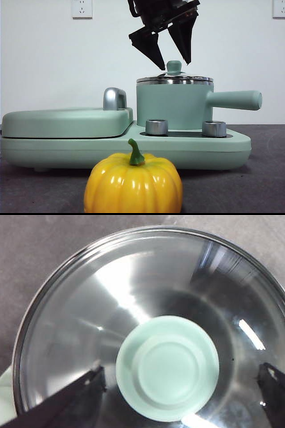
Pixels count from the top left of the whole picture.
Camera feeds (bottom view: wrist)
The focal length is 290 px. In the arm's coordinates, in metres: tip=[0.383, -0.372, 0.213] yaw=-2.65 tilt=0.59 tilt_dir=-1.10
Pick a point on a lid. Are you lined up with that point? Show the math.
Lid: at (165, 368)
Spot straight below the gripper: (184, 373)
Gap right in the picture ≈ -0.008 m
Gap up in the picture ≈ 0.002 m
Picture right, in the arm's axes = (cos(yaw), sin(yaw)) = (cos(-2.65), sin(-2.65)) = (-0.882, -0.472)
Picture up, in the arm's axes = (-sin(yaw), cos(yaw)) = (0.472, -0.882)
Move = gap right × picture right + gap up × picture up = -0.008 × (-0.882, -0.472) + 0.002 × (0.472, -0.882) = (0.008, 0.002) m
Target = tip + move = (0.383, -0.372) + (0.008, 0.002) = (0.391, -0.370) m
Distance to move = √(0.008² + 0.002²) = 0.008 m
Lined up (within 0.02 m)? 0.008 < 0.02, so yes
